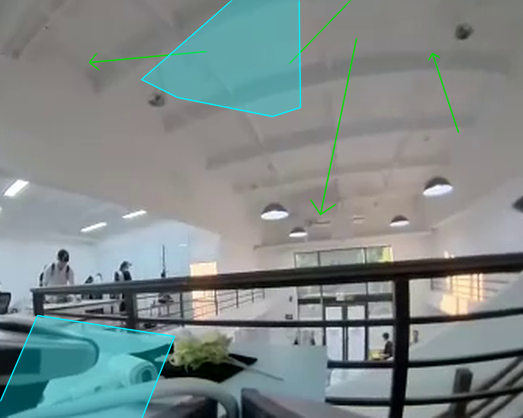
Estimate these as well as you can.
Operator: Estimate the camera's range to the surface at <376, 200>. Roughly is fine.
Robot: about 22 ft
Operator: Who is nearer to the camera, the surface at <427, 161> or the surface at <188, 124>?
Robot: the surface at <188, 124>
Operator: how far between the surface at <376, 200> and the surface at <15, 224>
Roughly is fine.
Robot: about 31 ft
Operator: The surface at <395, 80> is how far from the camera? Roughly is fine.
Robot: about 11 ft
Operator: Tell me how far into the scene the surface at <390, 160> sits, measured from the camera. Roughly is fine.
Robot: about 18 ft
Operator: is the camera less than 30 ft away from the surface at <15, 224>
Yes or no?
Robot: yes
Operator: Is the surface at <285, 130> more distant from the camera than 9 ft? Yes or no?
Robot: yes
